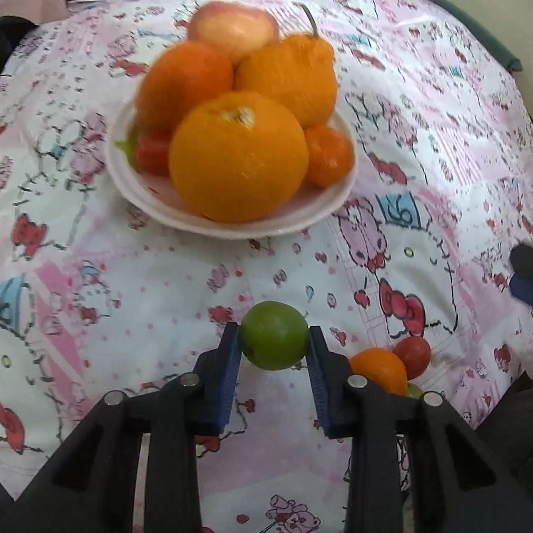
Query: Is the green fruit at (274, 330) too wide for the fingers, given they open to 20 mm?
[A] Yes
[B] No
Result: A
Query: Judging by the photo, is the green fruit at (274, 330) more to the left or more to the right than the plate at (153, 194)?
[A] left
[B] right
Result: B
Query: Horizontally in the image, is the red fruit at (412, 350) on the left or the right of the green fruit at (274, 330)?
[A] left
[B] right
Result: B
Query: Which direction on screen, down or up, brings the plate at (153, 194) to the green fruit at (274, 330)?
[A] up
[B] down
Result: B
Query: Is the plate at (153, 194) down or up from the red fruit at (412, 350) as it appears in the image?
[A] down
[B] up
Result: B
